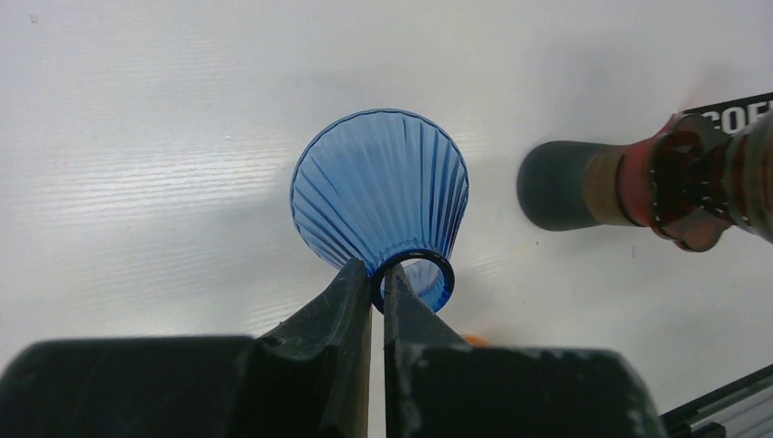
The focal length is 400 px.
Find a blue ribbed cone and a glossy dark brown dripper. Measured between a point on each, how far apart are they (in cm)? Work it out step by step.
Blue ribbed cone: pixel (379, 189), depth ≈ 16.1 cm
Glossy dark brown dripper: pixel (683, 182), depth ≈ 26.7 cm
Offset in the image plane ≈ 20.4 cm
Depth offset = 26.7 - 16.1 = 10.6 cm
Distance = √(offset in the image plane² + depth offset²) = √(20.4² + 10.6²) = 23.0 cm
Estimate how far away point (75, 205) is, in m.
0.264
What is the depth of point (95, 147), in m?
0.266
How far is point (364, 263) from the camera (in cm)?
14.0
